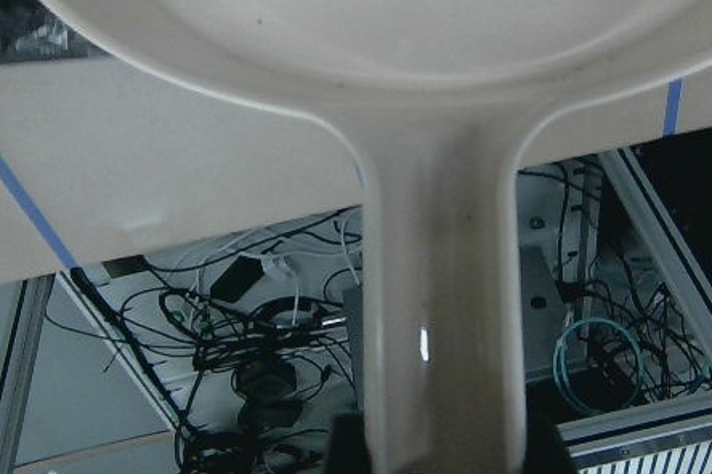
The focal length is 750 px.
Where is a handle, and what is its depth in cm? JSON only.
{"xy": [445, 399], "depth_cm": 13.0}
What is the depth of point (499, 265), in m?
0.14
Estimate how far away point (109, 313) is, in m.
1.54
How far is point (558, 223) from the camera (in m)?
1.63
